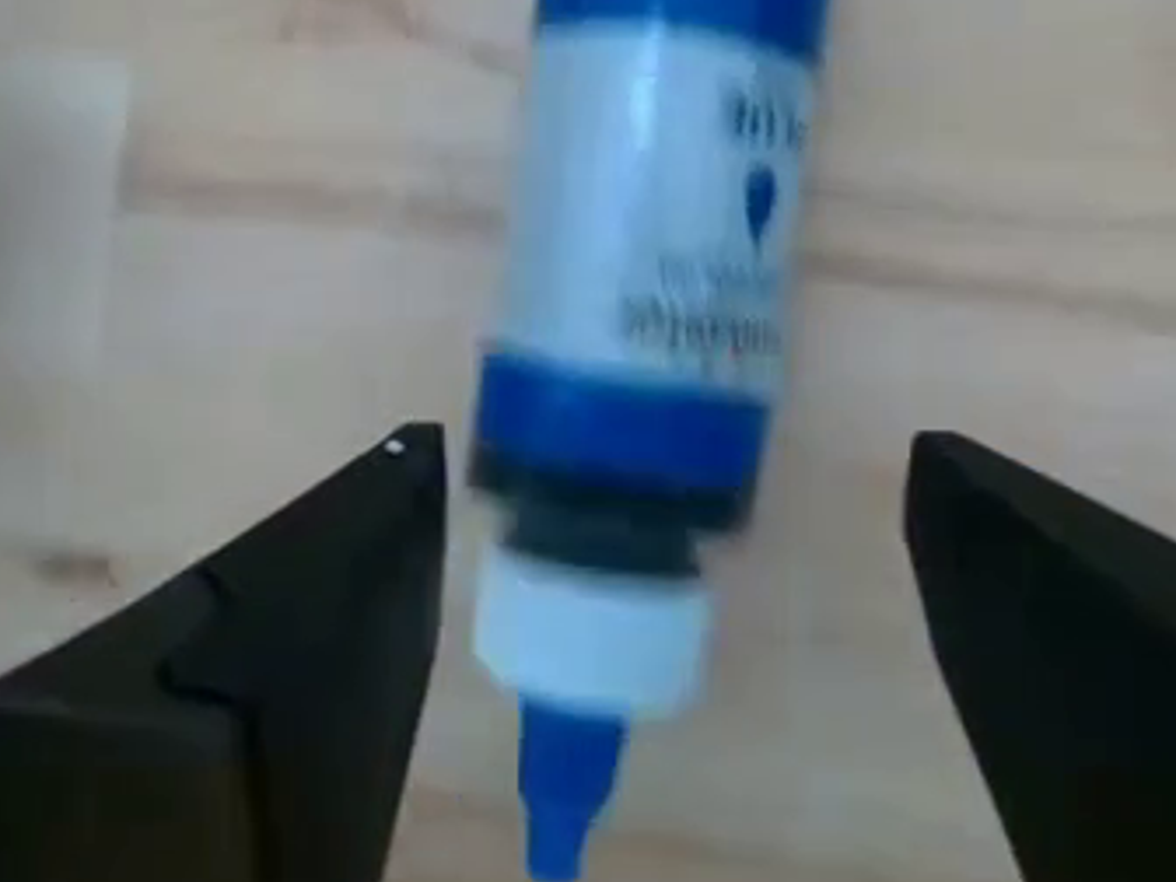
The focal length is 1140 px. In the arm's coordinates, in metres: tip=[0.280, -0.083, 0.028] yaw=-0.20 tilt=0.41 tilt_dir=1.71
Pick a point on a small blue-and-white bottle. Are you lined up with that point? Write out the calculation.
Small blue-and-white bottle: pixel (656, 246)
Spot straight below the gripper: (685, 476)
Error right in the image ≈ -0.003 m
Error up in the image ≈ 0.022 m
Image right, in the arm's axes = (cos(yaw), sin(yaw)) = (cos(-0.20), sin(-0.20)) = (0.980, -0.199)
Image up, in the arm's axes = (-sin(yaw), cos(yaw)) = (0.199, 0.980)
Move = error right × image right + error up × image up = -0.003 × (0.980, -0.199) + 0.022 × (0.199, 0.980) = (0.001, 0.022) m
New position = tip + move = (0.280, -0.083) + (0.001, 0.022) = (0.281, -0.061) m
Length of the move = √(0.001² + 0.022²) = 0.022 m
Lined up (within 0.02 m)? 0.022 ≥ 0.02, so no
